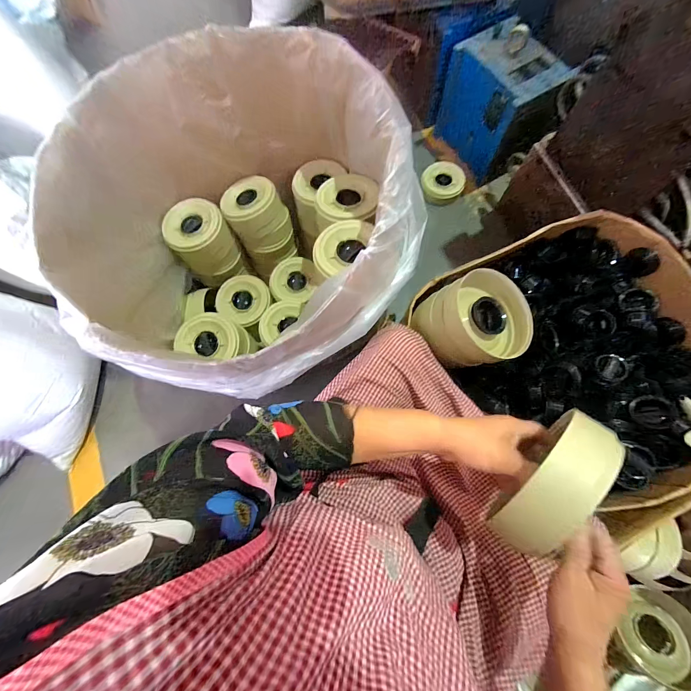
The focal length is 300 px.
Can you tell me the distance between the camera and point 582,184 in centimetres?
78.4

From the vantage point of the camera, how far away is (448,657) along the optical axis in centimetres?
26.6

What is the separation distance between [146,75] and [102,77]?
0.275 feet

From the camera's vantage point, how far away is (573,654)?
286 mm

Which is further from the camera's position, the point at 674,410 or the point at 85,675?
the point at 674,410

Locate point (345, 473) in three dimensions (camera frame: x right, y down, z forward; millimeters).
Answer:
(0, 202, 474)

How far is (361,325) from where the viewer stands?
0.514 meters

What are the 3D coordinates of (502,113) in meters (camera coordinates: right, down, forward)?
(0.502, -0.740, 0.961)

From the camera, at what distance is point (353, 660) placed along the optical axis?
0.192 m

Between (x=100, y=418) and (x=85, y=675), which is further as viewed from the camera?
(x=100, y=418)

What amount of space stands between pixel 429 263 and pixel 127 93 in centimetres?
86.0

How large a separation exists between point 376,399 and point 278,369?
0.162m

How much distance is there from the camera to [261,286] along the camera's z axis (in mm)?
908

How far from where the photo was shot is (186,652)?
0.132 m

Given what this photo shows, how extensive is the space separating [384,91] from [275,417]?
56.7cm

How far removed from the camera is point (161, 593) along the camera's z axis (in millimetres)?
132

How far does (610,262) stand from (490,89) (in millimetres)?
681

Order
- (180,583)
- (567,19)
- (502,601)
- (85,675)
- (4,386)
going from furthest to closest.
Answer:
(4,386) > (567,19) > (502,601) > (180,583) > (85,675)

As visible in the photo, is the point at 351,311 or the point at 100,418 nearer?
the point at 351,311

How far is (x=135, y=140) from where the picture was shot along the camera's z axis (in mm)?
652

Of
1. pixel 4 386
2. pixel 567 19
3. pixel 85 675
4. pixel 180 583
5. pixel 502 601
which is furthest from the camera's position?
pixel 4 386

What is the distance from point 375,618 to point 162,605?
0.175m

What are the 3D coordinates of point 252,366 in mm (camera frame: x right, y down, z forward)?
(-133, 30, 428)
